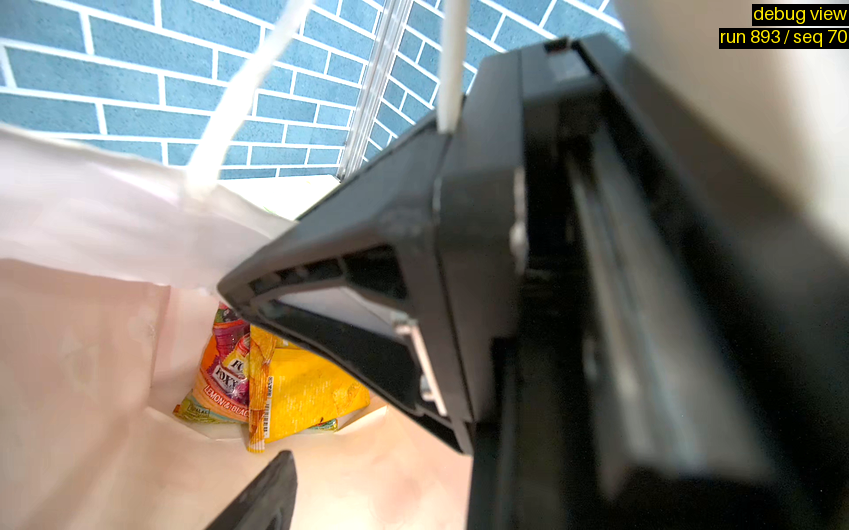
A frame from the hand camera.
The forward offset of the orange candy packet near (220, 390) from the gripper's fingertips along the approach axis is 9cm.
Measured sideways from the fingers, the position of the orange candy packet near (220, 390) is 13cm left.
